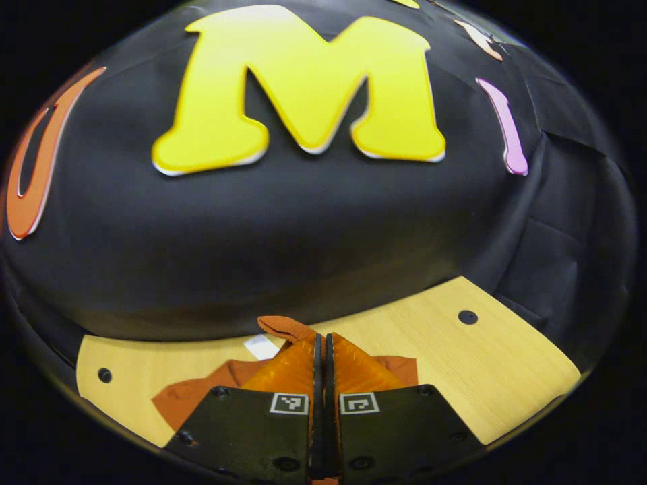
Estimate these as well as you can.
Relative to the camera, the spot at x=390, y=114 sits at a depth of 190 millimeters.
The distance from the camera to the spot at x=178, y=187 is 162 millimeters.
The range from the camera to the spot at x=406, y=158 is 222 millimeters.
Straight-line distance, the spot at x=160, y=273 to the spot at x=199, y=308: 77 millimeters.
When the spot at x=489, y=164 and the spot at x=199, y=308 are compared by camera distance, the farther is the spot at x=489, y=164.
